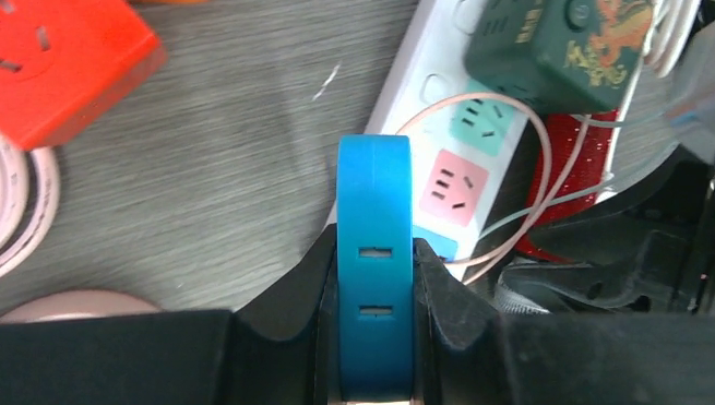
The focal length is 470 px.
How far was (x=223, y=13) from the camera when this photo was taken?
22.8 cm

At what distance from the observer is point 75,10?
0.523 ft

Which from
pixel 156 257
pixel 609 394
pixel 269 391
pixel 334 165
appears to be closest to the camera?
pixel 609 394

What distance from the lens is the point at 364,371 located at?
104 mm

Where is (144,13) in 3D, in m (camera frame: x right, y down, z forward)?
(-0.096, -0.086, 0.217)

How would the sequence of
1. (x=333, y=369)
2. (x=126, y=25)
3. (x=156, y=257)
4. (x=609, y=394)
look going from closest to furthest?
(x=609, y=394) < (x=333, y=369) < (x=126, y=25) < (x=156, y=257)

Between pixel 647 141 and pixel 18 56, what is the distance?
36.4 cm

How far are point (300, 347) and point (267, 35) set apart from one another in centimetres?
20.1

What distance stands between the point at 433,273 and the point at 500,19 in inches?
6.11

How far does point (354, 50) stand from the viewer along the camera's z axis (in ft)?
0.821

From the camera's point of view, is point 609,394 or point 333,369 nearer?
point 609,394

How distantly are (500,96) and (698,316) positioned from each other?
21.7 cm

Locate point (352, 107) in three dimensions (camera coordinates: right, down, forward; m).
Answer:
(-0.003, -0.051, 0.255)

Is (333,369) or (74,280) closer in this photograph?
(333,369)

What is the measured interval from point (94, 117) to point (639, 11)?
0.241 metres

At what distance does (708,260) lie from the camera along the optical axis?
144 mm

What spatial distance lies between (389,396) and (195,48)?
187mm

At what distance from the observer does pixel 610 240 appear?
0.207 m

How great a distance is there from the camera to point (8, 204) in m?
0.204

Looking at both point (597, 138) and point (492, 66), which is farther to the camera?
point (597, 138)

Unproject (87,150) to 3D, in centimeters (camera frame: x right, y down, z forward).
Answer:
(-12.1, -2.4, 22.0)

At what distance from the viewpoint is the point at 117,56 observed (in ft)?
0.543

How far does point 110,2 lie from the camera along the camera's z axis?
162mm
